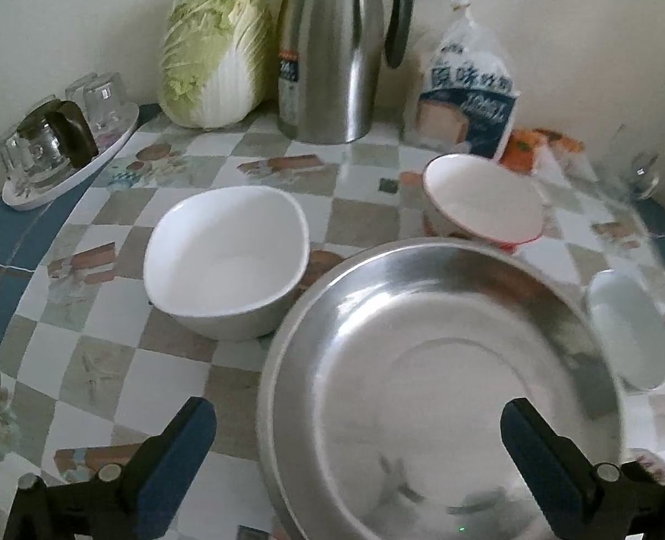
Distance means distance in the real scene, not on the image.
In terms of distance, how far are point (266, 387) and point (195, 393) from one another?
0.09m

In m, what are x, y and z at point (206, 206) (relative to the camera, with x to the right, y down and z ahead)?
(-0.097, -0.050, 0.245)

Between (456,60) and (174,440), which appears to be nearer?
(174,440)

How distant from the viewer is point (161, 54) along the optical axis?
1.017 ft

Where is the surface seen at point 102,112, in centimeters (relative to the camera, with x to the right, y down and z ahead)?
(-36.6, -25.8, 40.1)

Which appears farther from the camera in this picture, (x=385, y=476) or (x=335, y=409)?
(x=335, y=409)

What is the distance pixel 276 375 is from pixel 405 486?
95 millimetres

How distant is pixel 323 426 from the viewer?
0.17 metres

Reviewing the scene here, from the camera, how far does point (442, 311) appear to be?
8.62 inches

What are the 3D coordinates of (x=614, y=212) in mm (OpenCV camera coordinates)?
(425, -103, 379)

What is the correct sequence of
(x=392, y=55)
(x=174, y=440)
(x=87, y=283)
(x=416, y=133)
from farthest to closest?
(x=416, y=133)
(x=392, y=55)
(x=87, y=283)
(x=174, y=440)

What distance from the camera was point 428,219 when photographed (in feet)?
0.88

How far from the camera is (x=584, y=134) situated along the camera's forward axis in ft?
1.41

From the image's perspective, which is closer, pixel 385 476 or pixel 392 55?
pixel 385 476

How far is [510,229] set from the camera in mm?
268

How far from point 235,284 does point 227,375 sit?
7.6 centimetres

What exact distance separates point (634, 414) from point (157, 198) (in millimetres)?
535

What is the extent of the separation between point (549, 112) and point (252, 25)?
454 millimetres

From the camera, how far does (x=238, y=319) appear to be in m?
0.19

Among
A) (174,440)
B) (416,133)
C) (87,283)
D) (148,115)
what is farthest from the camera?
(148,115)

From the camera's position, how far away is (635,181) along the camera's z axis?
364 mm

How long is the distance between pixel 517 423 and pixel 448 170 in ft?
0.84

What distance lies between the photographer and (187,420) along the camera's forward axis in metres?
0.08
